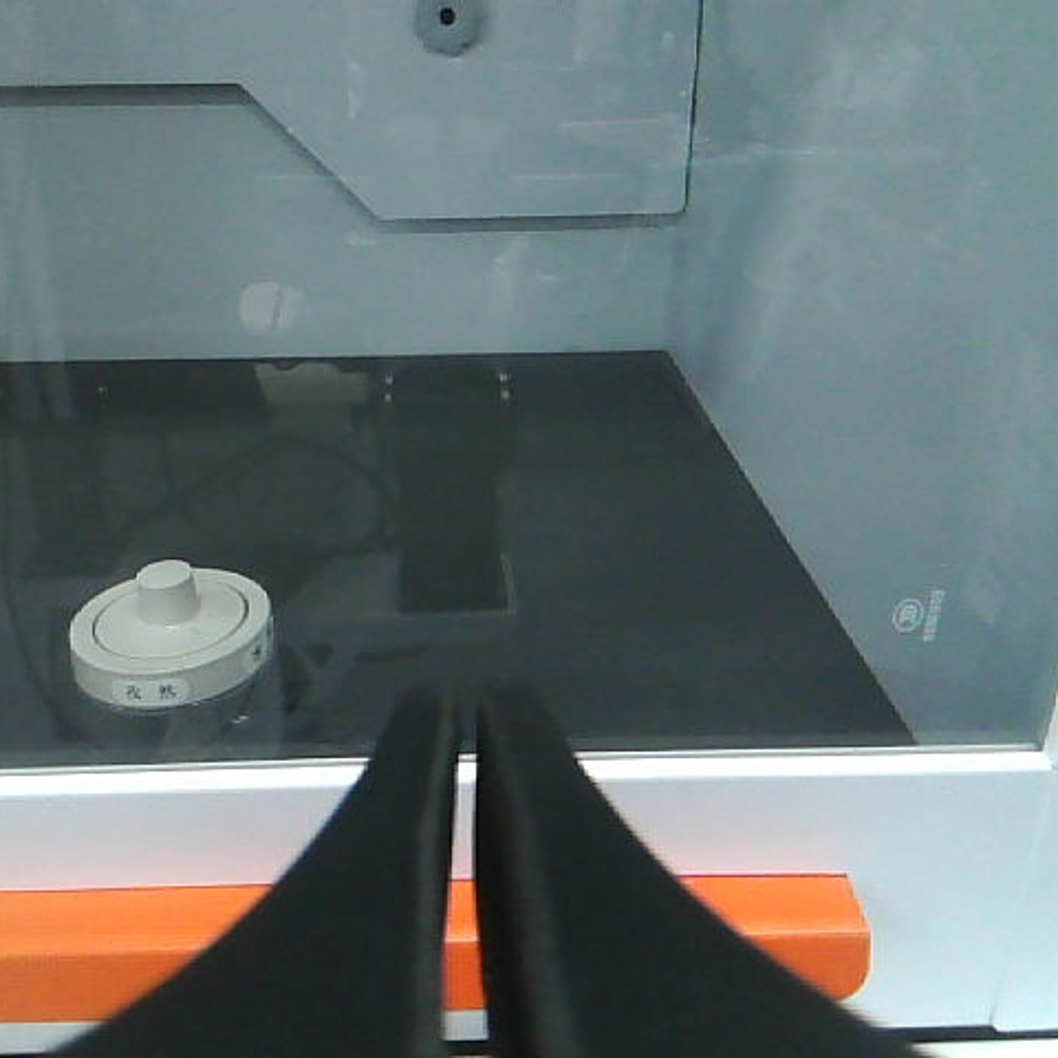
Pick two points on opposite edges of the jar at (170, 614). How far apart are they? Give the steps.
Actual size ≈ 6.3 cm
Edge pixels: (170, 560), (170, 713)
Size in pixels = 713 - 560 = 153 px
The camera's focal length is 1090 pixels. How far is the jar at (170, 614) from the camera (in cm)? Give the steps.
Distance = focal length × actual size / size in pixels = 1090 × 6.3 / 153 = 44.9 cm
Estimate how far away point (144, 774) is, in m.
0.306
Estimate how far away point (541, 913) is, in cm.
7.5
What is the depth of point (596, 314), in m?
0.894
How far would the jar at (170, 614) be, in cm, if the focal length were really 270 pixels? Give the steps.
Distance = focal length × actual size / size in pixels = 270 × 6.3 / 153 = 11.1 cm
